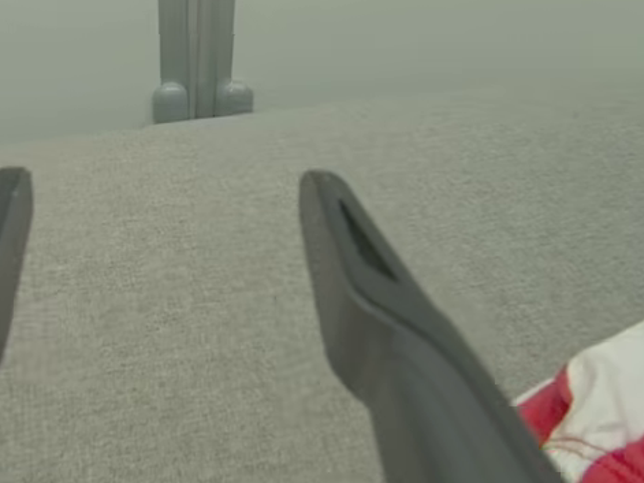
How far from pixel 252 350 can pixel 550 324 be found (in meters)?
0.12

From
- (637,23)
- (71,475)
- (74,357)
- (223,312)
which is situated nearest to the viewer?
(71,475)

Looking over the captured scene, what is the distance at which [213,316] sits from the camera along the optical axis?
0.27m

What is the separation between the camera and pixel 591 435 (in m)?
0.20

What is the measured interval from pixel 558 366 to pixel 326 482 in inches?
4.01

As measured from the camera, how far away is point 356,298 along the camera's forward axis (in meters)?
0.09

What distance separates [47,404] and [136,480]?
4.2 cm

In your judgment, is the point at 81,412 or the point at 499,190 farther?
the point at 499,190

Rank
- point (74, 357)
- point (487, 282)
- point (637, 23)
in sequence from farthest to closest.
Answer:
1. point (637, 23)
2. point (487, 282)
3. point (74, 357)

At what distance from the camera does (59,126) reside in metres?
0.67

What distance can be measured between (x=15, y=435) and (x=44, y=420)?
0.41 inches

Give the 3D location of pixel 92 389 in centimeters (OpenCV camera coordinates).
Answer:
(-8.0, 5.3, 23.1)

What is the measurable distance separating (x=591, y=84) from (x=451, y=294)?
0.869ft

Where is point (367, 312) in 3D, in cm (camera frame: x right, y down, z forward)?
(0.5, 0.8, 8.6)

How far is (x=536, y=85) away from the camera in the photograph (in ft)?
1.58

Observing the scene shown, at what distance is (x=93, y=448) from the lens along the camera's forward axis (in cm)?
21.5

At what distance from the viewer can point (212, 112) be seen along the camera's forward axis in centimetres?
72.0

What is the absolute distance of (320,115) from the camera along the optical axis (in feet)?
1.38

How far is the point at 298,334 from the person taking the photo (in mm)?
266

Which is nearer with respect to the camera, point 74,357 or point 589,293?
point 74,357

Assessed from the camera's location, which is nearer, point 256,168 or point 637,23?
point 256,168

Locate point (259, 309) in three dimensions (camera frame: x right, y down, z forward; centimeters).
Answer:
(-2.5, 2.7, 27.3)

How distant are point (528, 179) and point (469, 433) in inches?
12.30
